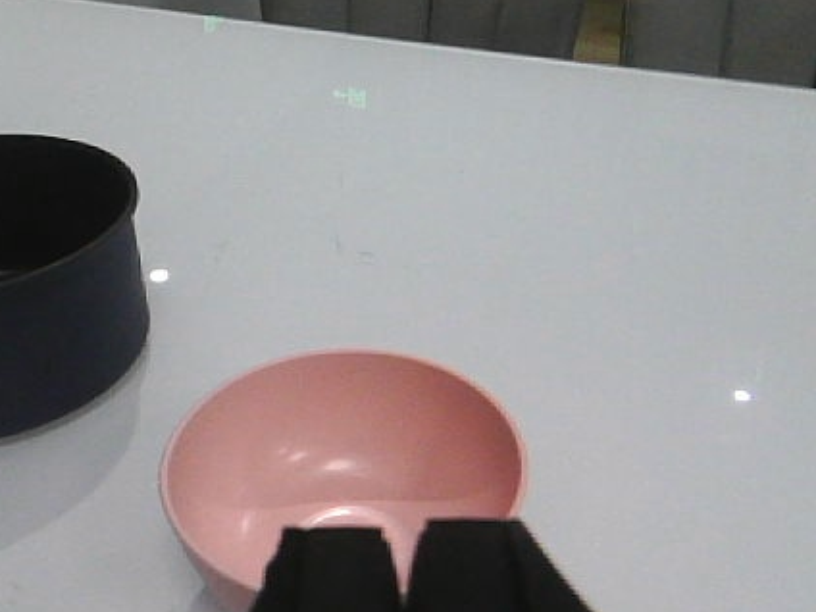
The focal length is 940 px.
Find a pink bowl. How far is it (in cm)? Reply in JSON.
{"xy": [376, 439], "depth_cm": 40.8}
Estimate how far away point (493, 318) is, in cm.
53.0
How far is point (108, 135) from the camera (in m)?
0.747
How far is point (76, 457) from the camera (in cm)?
43.8
